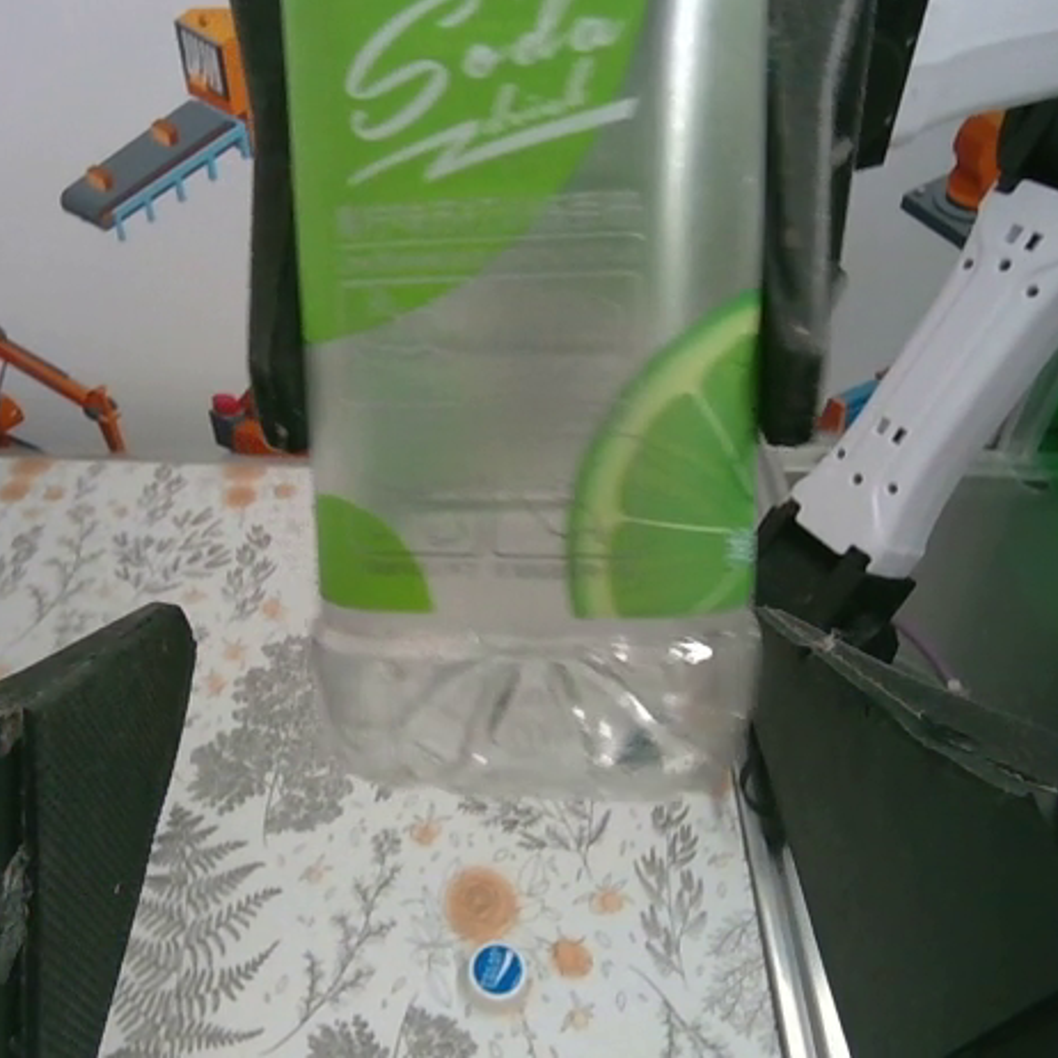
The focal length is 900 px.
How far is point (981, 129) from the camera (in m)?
0.64
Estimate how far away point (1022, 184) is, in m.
0.41
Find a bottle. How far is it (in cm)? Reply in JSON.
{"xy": [527, 136], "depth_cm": 8.9}
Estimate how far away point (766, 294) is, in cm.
9.7
